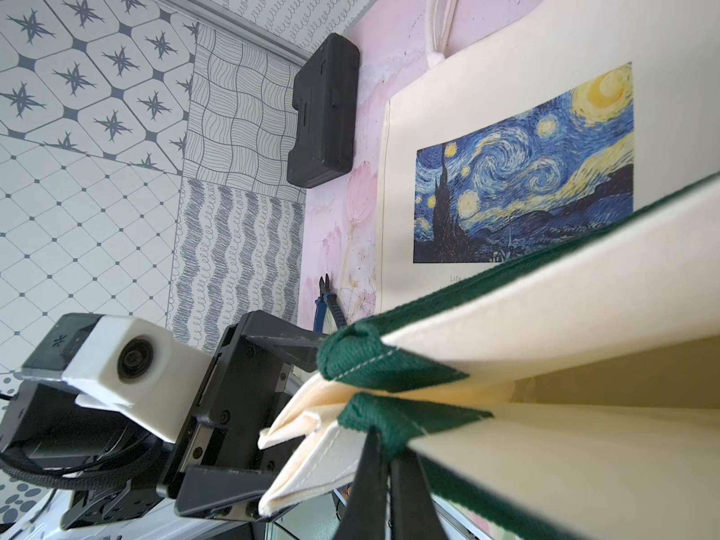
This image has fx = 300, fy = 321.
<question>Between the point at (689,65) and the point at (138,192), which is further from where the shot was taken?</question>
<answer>the point at (138,192)</answer>
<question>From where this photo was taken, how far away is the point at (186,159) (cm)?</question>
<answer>65.3 cm</answer>
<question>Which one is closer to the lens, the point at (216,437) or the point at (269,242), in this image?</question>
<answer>the point at (216,437)</answer>
